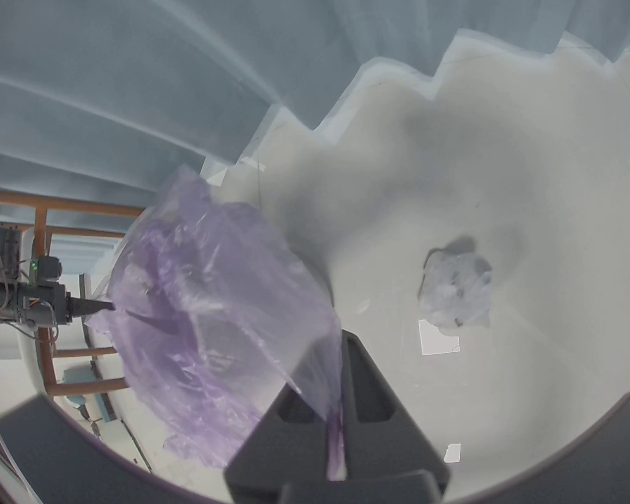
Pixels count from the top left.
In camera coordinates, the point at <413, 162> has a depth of 27.5 cm.
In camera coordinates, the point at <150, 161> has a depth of 37.2 cm.
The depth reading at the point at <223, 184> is 48.7 cm.
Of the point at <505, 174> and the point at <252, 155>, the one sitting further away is the point at <252, 155>.
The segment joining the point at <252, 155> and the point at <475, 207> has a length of 43.8 cm.
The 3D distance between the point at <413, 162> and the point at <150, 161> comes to 51.3 cm.
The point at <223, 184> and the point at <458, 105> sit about 51.2 cm from each other.
